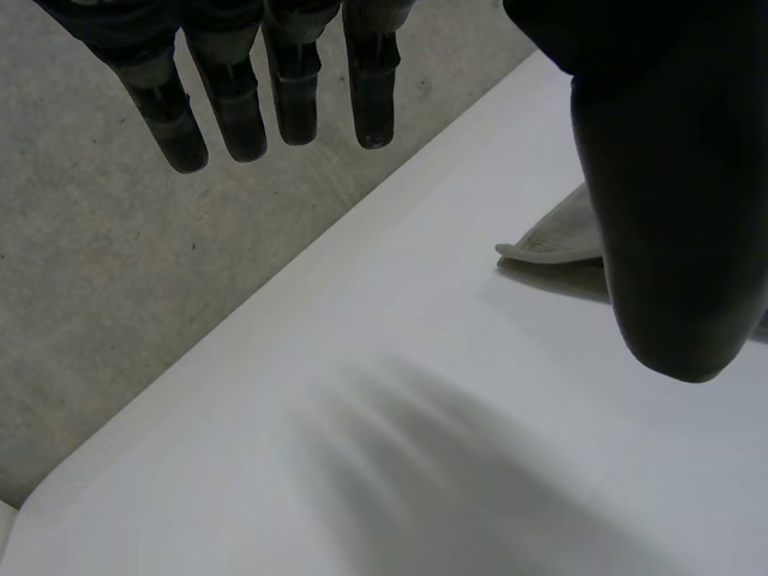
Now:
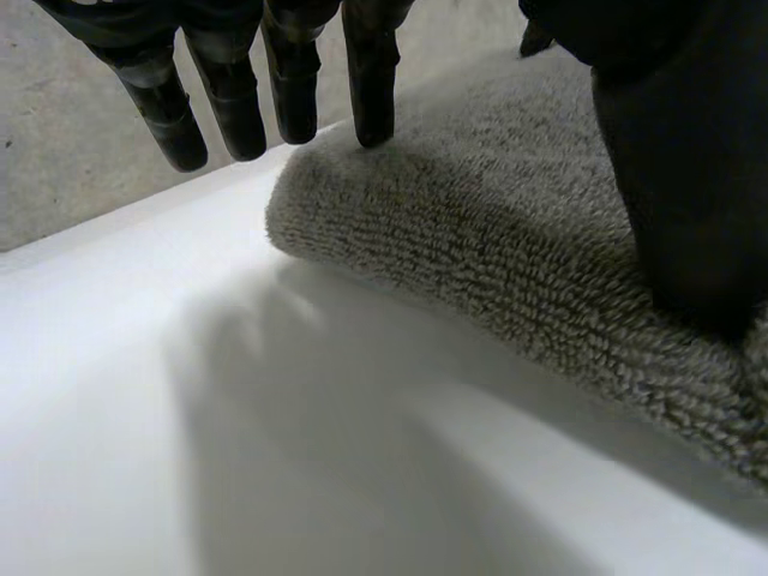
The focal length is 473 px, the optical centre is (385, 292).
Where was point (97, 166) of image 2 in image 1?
[256, 242]
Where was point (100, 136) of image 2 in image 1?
[252, 218]
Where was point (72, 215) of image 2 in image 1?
[247, 287]
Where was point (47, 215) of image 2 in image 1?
[230, 293]
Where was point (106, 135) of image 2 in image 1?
[256, 215]
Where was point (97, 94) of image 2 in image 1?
[244, 185]
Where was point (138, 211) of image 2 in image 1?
[306, 271]
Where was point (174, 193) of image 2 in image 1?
[323, 247]
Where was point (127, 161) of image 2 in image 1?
[276, 231]
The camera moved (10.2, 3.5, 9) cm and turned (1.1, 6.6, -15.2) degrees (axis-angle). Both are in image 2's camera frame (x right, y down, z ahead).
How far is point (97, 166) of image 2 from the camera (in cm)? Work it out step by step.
Same point in image 1: (256, 242)
Lens distortion: small
Corrected for the turn = (256, 242) rotated by (-1.1, -6.6, 15.2) degrees = (214, 209)
Disparity in x = 214 - 97 = 117 px
Pixels from centre = 214 - 385 = -171 px
Depth = (focal length × move right - pixels from centre × move ahead) / disparity = (473 × 10.2 - (-171) × 9) / 117 = (4824.6 - (-1539)) / 117 = 6363.6 / 117 = 54.4 cm
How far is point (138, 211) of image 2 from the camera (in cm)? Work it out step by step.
Same point in image 1: (306, 271)
Lens distortion: small
Corrected for the turn = (306, 271) rotated by (-1.1, -6.6, 15.2) degrees = (257, 252)
Disparity in x = 257 - 138 = 119 px
Pixels from centre = 257 - 385 = -128 px
Depth = (focal length × move right - pixels from centre × move ahead) / disparity = (473 × 10.2 - (-128) × 9) / 119 = (4824.6 - (-1152)) / 119 = 5976.6 / 119 = 50.2 cm
